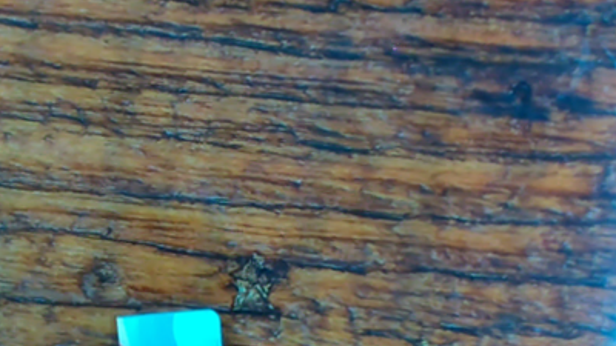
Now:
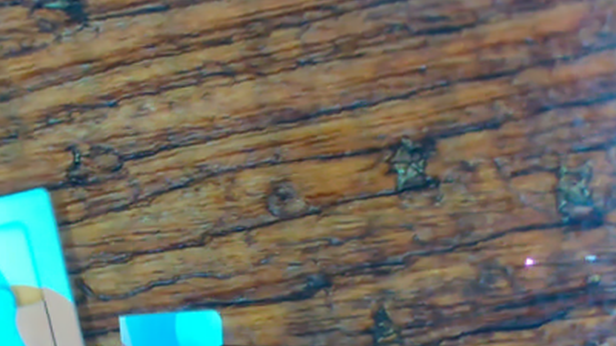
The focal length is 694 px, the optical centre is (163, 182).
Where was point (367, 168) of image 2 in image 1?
[206, 274]
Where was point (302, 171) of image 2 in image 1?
[133, 256]
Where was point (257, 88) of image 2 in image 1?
[110, 147]
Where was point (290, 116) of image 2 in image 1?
[137, 190]
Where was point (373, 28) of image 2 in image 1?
[256, 121]
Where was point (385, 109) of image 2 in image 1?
[244, 215]
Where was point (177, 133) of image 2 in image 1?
[4, 169]
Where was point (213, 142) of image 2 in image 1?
[41, 192]
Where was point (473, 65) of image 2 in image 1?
[354, 196]
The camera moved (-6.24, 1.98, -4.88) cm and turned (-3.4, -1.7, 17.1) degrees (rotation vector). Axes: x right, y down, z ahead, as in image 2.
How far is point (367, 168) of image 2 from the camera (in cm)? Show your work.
Match in image 1: (206, 274)
Lens distortion: small
With the camera's turn undone = (206, 274) rotated by (3.4, 1.7, -17.1) degrees = (245, 214)
Disparity in x = 245 - 367 = -122 px
Pixels from centre = 245 - 163 = 82 px
Depth = (focal length · move right - pixels from centre · move ahead) / disparity = (694 · (-6.24) - 82 · (-4.88)) / (-122) = (-4330.56 - (-400.16)) / (-122) = -3930.4 / (-122) = 32.2 cm
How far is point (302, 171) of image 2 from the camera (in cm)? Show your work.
Match in image 1: (133, 256)
Lens distortion: small
With the camera's turn undone = (133, 256) rotated by (3.4, 1.7, -17.1) degrees = (170, 218)
Disparity in x = 170 - 302 = -132 px
Pixels from centre = 170 - 163 = 7 px
Depth = (focal length · move right - pixels from centre · move ahead) / disparity = (694 · (-6.24) - 7 · (-4.88)) / (-132) = (-4330.56 - (-34.16)) / (-132) = -4296.4 / (-132) = 32.5 cm
